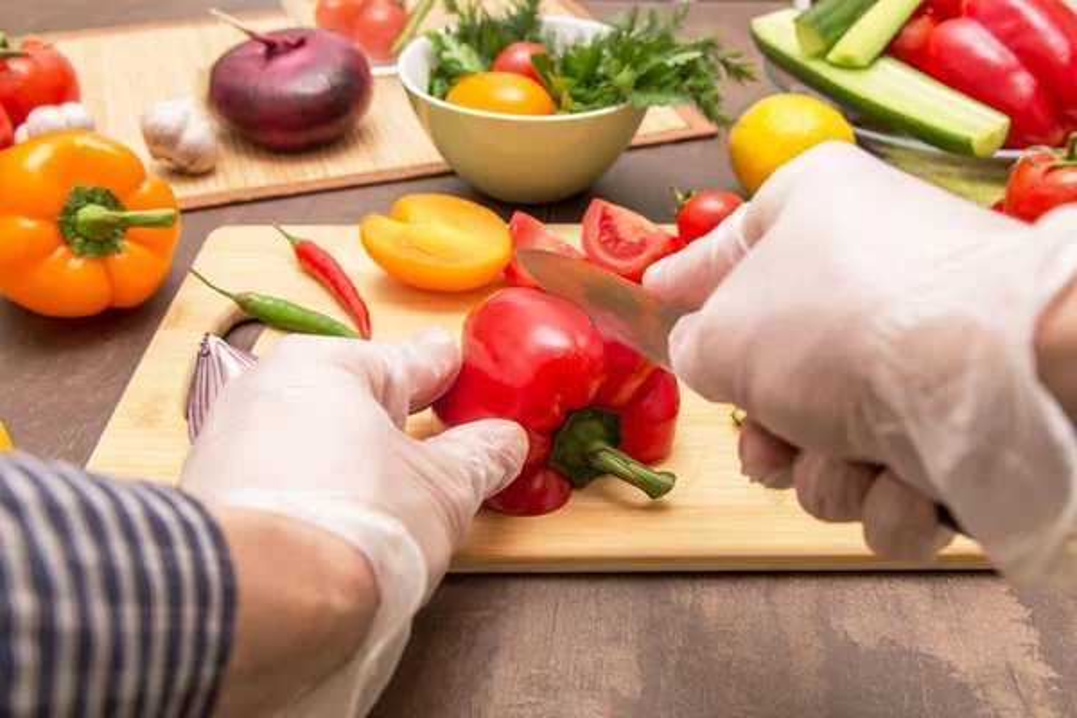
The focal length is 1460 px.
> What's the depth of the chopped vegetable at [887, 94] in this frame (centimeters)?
about 79.4 centimeters
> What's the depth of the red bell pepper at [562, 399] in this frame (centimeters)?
about 59.6 centimeters
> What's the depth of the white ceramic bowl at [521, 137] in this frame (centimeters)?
about 72.5 centimeters
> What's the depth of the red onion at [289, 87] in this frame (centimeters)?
about 81.0 centimeters
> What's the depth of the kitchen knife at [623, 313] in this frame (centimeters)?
about 58.1 centimeters
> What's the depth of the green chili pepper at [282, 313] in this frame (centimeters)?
about 67.5 centimeters
